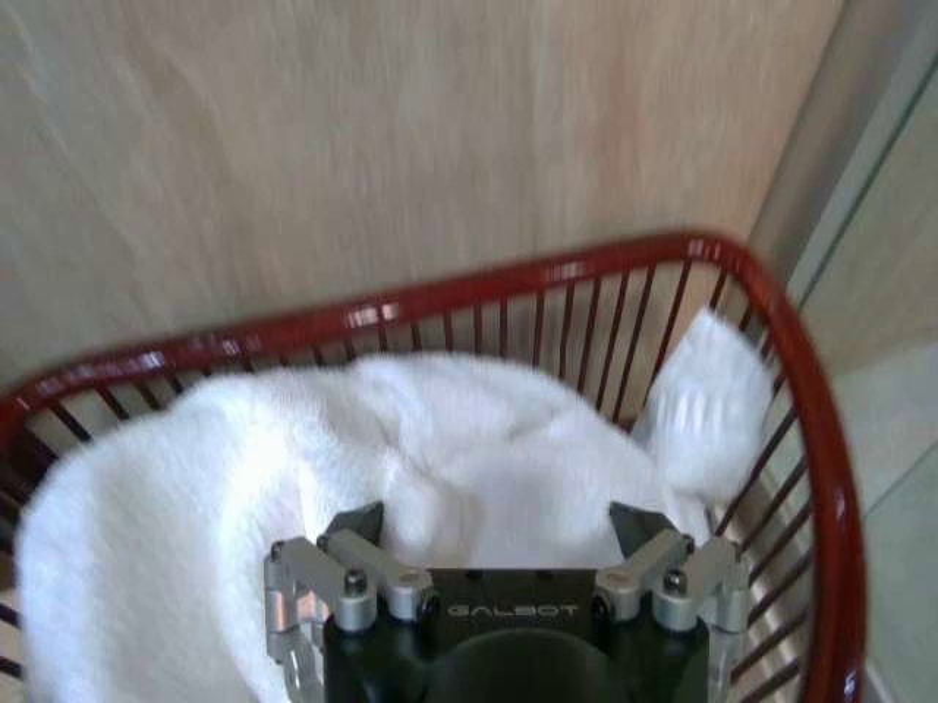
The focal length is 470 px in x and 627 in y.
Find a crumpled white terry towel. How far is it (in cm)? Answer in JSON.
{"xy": [440, 469], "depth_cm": 23.7}
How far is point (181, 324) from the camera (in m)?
0.263
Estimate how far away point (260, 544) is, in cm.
20.8
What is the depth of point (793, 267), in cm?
32.7
